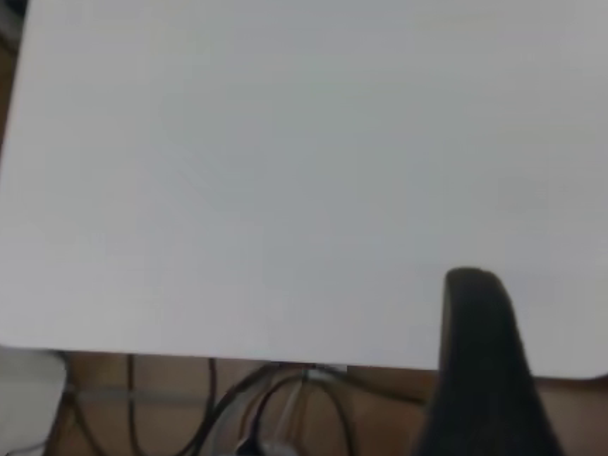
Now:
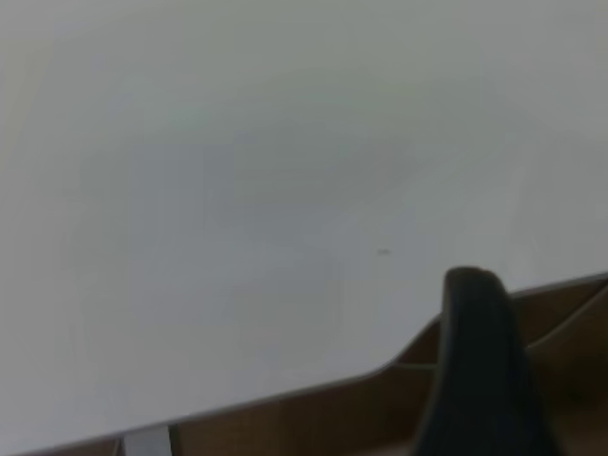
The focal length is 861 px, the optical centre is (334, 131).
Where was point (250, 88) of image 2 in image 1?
[532, 95]
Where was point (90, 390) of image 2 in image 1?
[354, 327]
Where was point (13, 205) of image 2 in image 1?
[313, 156]
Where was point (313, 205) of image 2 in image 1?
[570, 218]
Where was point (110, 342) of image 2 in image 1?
[375, 292]
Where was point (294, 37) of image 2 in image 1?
[582, 53]
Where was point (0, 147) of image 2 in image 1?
[309, 103]
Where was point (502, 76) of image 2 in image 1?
out of view
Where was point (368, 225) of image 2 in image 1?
out of view
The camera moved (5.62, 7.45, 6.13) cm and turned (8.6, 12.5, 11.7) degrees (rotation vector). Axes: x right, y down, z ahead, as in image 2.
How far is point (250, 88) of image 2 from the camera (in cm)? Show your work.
In image 1: (532, 95)
Lens distortion: small
Without the rotation = (532, 95) rotated by (-8.6, -12.5, -11.7) degrees = (344, 204)
Parallax in y = 204 − 88 = 116 px
Pixels from centre = 204 − 131 = 73 px
Depth = (focal length × move down − pixels from centre × move ahead) / parallax = (861 × 7.45 − 73 × 6.13) / 116 = (6414.45 − 447.49) / 116 = 5966.96 / 116 = 51.4 cm
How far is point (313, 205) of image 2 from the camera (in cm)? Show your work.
In image 1: (570, 218)
Lens distortion: small
Without the rotation = (570, 218) rotated by (-8.6, -12.5, -11.7) degrees = (406, 315)
Parallax in y = 315 − 205 = 110 px
Pixels from centre = 315 − 131 = 184 px
Depth = (focal length × move down − pixels from centre × move ahead) / parallax = (861 × 7.45 − 184 × 6.13) / 110 = (6414.45 − 1127.92) / 110 = 5286.53 / 110 = 48.1 cm
